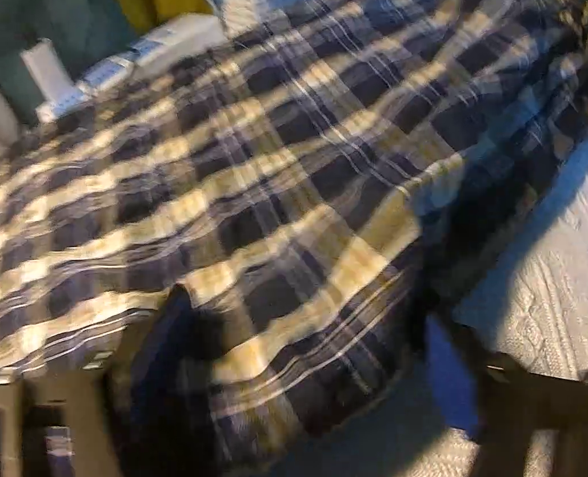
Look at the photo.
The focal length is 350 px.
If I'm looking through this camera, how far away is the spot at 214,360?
It's 0.110 meters away.

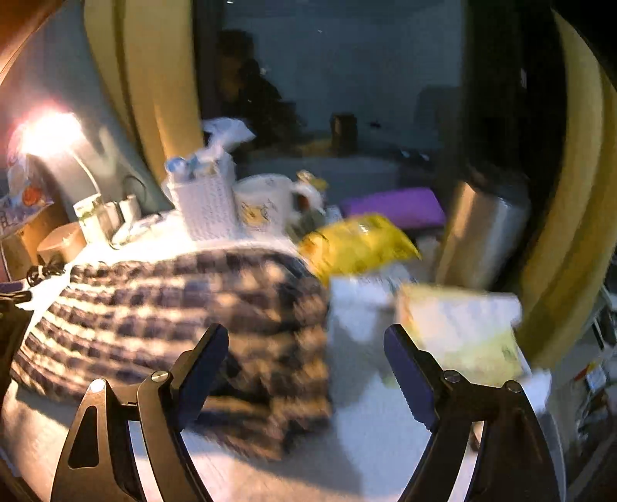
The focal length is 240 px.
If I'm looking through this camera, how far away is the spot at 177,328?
It's 0.213 meters away.

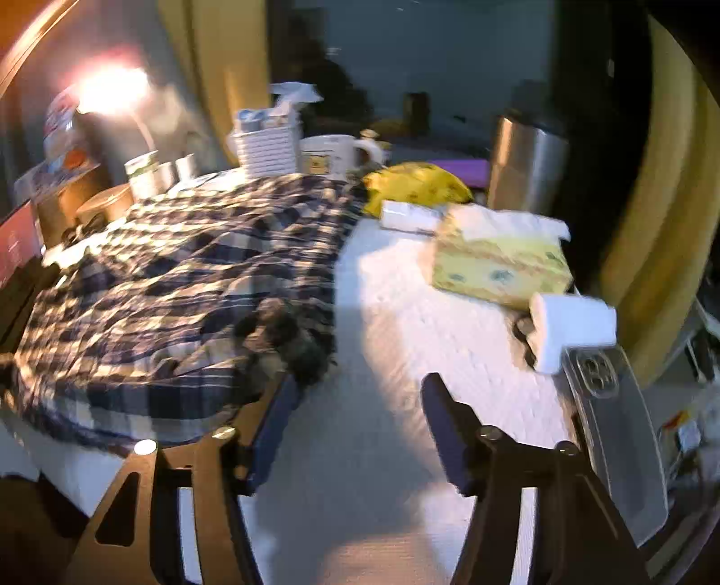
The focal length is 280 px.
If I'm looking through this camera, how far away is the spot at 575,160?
It's 0.186 meters away.

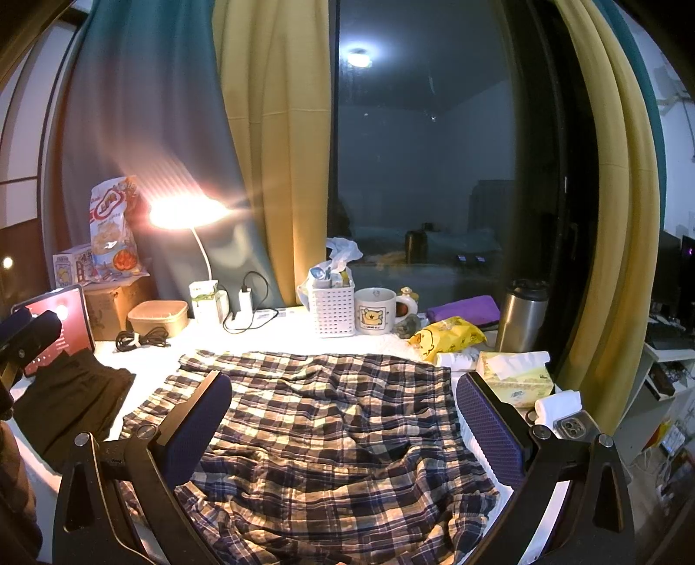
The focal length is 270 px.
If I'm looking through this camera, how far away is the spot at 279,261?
It's 0.618 meters away.

